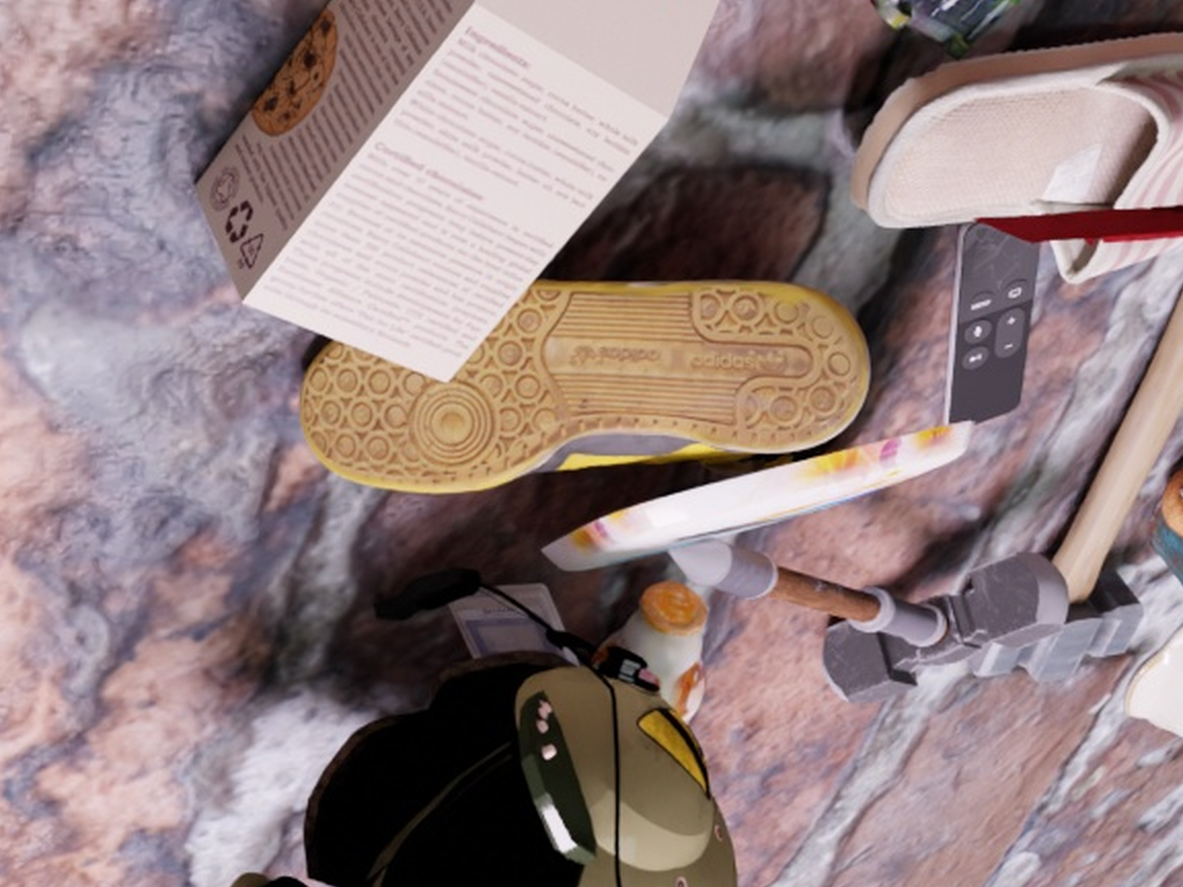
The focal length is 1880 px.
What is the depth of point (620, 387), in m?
0.776
